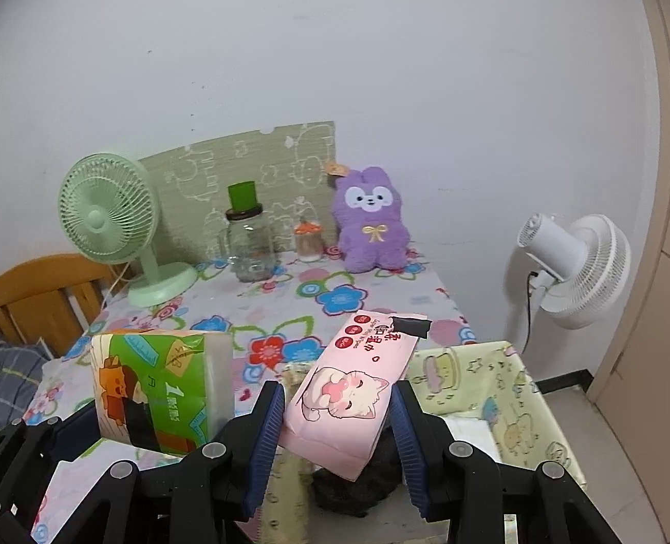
The distance from the camera to the spot at 388,403 comes out to 10.9cm.
In this image, the depth of the spot at 202,484 is roughly 5.7cm.
Comparing how far the spot at 174,76 and the spot at 290,346 are from the camera, the farther is the spot at 174,76.
Between the spot at 483,312 and the spot at 357,525, the one closer to the camera is the spot at 357,525.
The estimated distance from the spot at 388,403 to the spot at 483,312 is 83.2cm.
